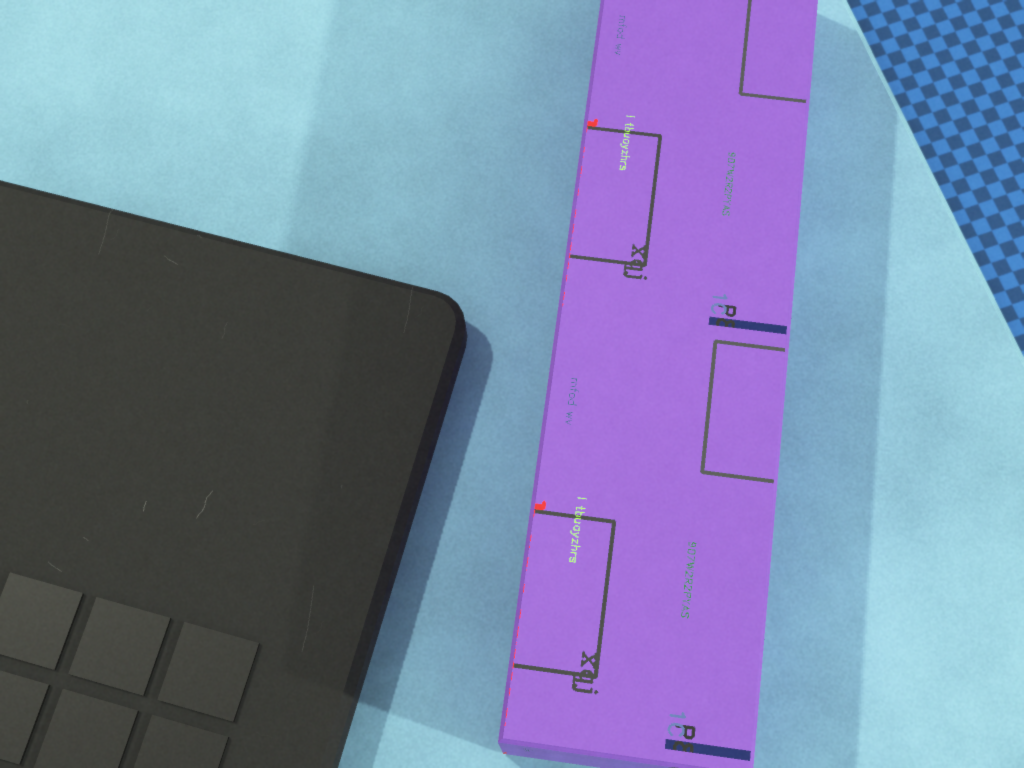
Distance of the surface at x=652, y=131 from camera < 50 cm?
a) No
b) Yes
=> b) Yes
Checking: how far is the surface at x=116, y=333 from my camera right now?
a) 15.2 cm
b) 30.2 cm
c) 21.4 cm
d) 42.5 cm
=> b) 30.2 cm
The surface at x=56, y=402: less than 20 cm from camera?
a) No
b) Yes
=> a) No
